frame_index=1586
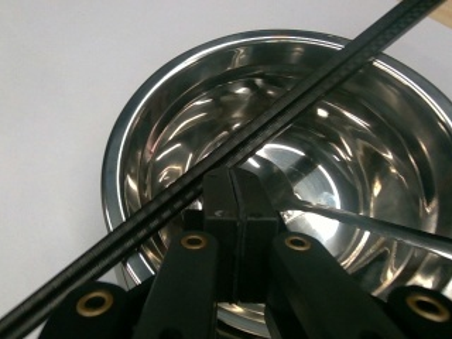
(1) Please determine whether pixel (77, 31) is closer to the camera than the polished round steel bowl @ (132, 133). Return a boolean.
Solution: False
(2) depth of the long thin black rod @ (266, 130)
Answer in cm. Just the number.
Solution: 11.0
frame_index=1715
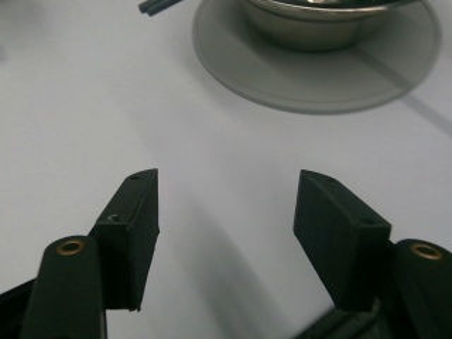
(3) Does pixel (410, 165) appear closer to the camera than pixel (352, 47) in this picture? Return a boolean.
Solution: True
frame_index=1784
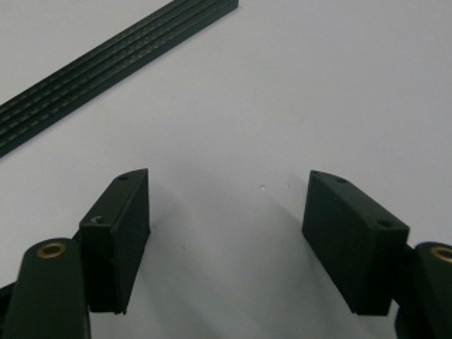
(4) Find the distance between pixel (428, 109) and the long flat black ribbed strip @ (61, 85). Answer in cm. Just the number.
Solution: 16.7
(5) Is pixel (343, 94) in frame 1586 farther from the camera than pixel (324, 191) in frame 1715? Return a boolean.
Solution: True
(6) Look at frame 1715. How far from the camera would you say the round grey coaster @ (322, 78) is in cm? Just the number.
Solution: 18.6
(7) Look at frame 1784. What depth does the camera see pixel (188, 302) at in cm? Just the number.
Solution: 9.7
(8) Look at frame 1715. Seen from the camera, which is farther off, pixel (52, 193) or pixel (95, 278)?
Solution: pixel (52, 193)
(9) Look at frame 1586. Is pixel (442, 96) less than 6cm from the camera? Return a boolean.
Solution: False
